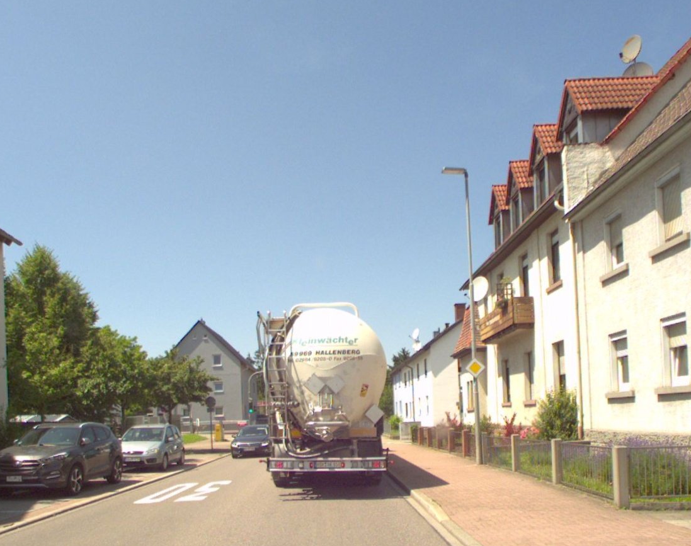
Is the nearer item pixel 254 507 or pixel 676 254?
pixel 254 507

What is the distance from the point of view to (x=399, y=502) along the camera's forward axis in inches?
417

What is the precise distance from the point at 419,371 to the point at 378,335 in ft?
117

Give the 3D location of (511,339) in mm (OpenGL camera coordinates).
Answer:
(6317, -2584, -23689)

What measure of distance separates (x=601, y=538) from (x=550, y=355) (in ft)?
44.2

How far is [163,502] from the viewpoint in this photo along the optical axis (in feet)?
37.9

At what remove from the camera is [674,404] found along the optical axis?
12.7 m

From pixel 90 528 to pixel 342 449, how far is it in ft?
15.7

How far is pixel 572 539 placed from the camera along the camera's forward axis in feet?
22.3

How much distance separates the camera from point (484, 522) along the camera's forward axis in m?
8.01

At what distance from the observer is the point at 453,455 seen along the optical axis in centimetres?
2016

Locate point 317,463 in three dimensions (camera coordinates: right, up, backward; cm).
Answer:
(-54, -355, -1118)

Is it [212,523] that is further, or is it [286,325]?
[286,325]

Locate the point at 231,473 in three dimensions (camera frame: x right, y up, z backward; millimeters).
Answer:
(-3593, -6128, -18162)

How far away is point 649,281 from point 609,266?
2.11 meters

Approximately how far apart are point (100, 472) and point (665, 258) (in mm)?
13786

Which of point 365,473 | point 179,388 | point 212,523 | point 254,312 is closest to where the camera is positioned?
point 212,523

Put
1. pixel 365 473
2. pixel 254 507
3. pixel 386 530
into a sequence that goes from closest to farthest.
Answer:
pixel 386 530, pixel 254 507, pixel 365 473

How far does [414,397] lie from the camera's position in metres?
50.2

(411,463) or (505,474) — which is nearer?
(505,474)

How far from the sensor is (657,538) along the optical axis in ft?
21.6

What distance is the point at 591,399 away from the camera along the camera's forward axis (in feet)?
54.6

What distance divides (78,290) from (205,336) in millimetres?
22315
